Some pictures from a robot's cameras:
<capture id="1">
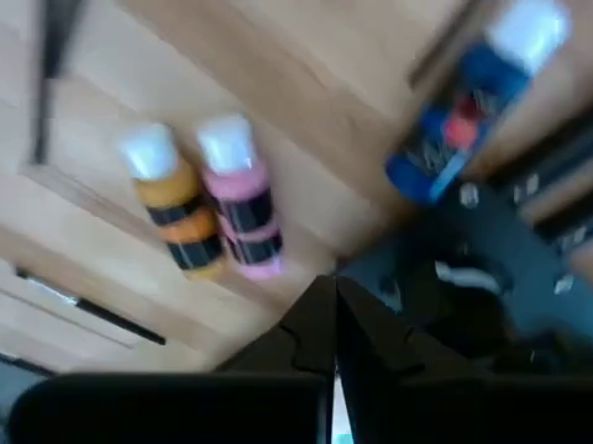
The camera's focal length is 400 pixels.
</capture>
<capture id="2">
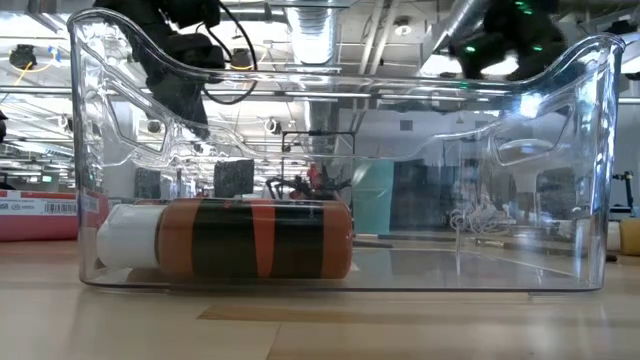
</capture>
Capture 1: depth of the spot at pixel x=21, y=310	33.9 cm
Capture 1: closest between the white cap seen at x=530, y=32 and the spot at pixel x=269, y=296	the white cap seen at x=530, y=32
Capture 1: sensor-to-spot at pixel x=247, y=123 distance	20.9 cm
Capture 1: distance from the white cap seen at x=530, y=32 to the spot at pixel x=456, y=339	14.0 cm
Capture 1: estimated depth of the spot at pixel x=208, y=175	21.5 cm
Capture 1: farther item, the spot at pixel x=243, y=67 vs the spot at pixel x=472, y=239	the spot at pixel x=472, y=239
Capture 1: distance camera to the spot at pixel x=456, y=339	19.5 cm
